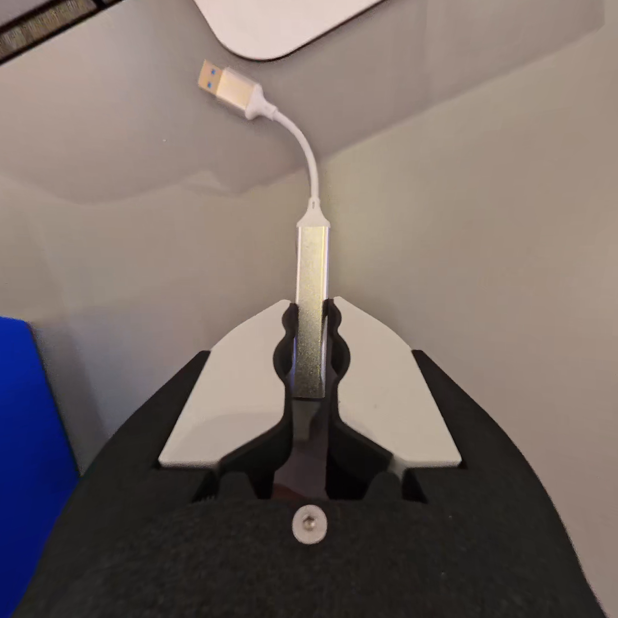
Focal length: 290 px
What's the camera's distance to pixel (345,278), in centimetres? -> Pixel (345,278) sits about 15.0 centimetres away.
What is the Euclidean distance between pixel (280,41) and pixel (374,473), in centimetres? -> Just about 20.5 centimetres.
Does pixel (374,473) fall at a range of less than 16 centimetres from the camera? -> yep
